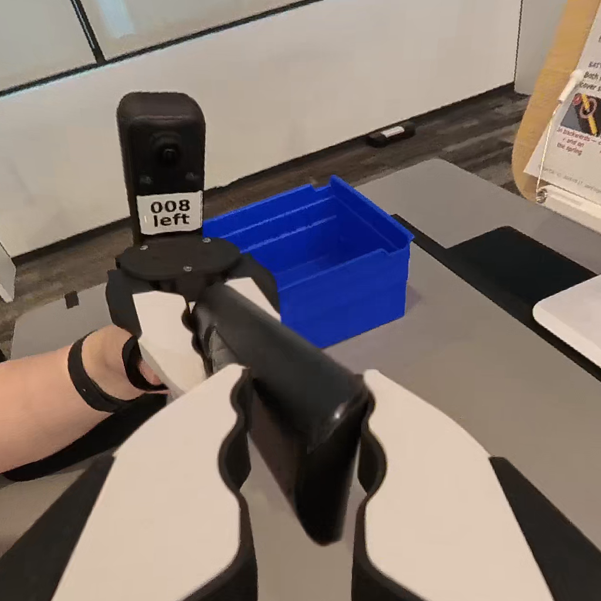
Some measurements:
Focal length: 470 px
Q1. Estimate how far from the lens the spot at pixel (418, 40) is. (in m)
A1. Roughly 3.143 meters from the viewpoint.

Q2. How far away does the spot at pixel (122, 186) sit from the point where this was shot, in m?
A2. Depth: 2.859 meters.

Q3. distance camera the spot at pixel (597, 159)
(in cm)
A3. It's 39.8 centimeters away.

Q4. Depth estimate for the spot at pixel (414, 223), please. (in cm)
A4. I'd say 73.2 centimeters.

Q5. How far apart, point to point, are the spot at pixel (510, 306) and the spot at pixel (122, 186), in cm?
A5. Best guess: 269.1 centimeters.

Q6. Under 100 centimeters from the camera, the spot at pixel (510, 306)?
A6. yes

